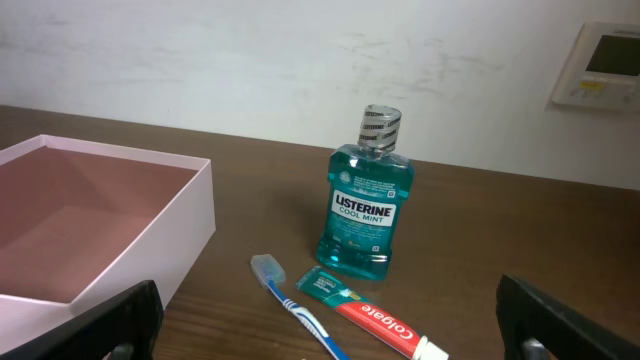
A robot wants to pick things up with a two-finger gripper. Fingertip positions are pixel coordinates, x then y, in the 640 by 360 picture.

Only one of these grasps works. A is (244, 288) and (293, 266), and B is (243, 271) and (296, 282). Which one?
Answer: A

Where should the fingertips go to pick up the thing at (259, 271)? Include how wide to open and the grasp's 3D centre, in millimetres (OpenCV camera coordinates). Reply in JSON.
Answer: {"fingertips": [[253, 294], [295, 276]], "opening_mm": 47, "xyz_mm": [-41, 104, 317]}

